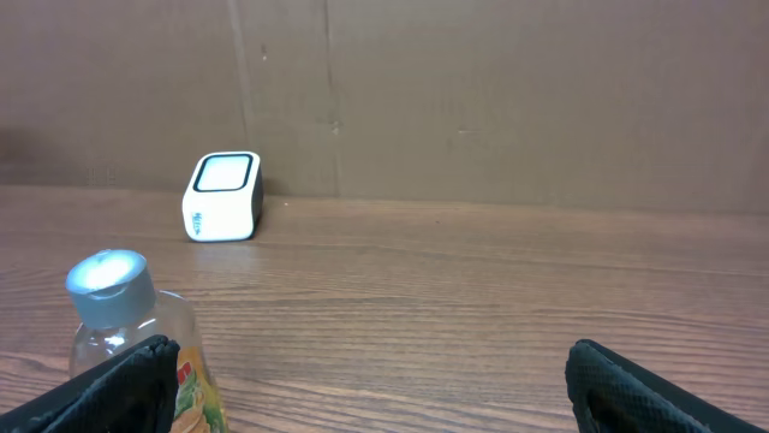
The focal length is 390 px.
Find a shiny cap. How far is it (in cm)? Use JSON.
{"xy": [111, 289], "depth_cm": 17.3}
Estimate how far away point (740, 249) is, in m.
0.485
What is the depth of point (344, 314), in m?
0.387
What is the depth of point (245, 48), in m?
0.578
